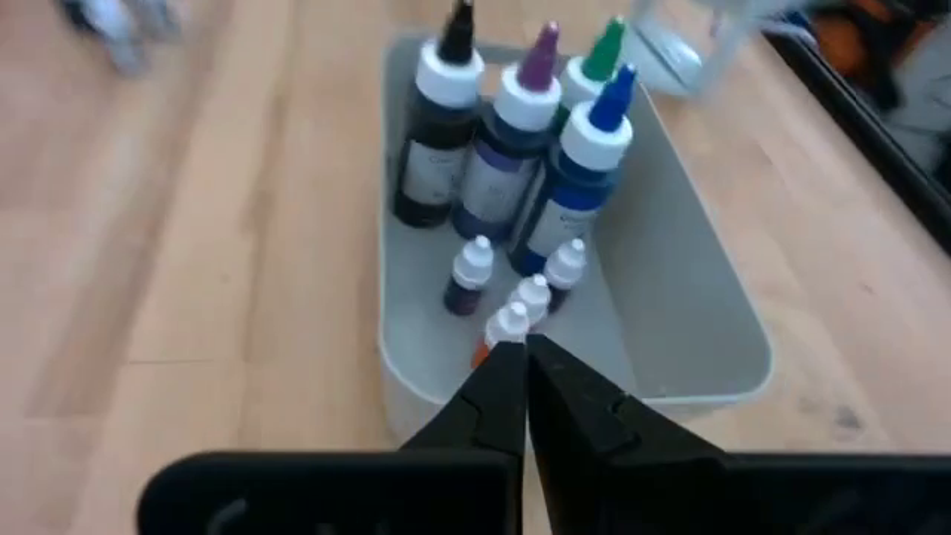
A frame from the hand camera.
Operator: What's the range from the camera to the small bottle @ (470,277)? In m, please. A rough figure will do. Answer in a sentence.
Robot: The small bottle @ (470,277) has a depth from the camera of 0.22 metres.
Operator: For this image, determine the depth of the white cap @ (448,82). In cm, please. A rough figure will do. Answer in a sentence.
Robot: The camera is separated from the white cap @ (448,82) by 21 centimetres.
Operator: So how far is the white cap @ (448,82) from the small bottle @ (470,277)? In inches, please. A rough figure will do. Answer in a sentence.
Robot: In the real scene, the white cap @ (448,82) and the small bottle @ (470,277) are separated by 3 inches, point to point.
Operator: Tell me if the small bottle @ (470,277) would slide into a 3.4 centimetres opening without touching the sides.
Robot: yes
